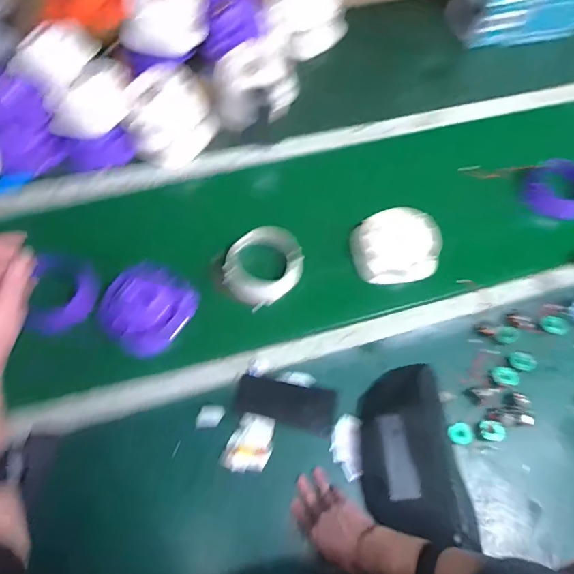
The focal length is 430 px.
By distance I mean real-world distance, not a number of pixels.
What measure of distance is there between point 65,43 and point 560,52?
44.57 inches

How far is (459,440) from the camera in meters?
0.655

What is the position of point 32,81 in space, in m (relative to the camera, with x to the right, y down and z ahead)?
(-0.476, -0.384, 0.800)

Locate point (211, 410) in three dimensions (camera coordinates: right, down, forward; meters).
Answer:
(-0.121, 0.199, 0.689)

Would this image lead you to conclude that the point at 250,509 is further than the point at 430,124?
No

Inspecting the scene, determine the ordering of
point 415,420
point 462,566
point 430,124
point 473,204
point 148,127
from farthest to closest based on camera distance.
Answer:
point 473,204
point 430,124
point 148,127
point 415,420
point 462,566

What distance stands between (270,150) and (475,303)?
537 millimetres

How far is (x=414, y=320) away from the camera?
0.770 metres

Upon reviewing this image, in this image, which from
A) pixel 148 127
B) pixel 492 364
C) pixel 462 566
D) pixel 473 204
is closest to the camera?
pixel 462 566

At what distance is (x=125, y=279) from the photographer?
0.733 m

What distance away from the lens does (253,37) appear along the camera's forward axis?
896mm

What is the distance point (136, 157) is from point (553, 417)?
2.970 ft

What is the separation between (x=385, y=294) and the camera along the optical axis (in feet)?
4.575

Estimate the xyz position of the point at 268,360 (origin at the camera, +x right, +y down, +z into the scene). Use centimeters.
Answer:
(-3.0, 12.2, 71.5)

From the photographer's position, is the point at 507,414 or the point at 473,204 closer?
the point at 507,414

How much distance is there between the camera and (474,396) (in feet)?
2.282

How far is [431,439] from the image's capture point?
62.0 centimetres

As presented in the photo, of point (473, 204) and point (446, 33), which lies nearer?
point (446, 33)

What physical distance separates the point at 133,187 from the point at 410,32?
0.795 m

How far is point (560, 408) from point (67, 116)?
3.355 ft

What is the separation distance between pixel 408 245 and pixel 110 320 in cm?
53.3

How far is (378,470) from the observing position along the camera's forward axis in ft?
2.037

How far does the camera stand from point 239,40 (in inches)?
34.19
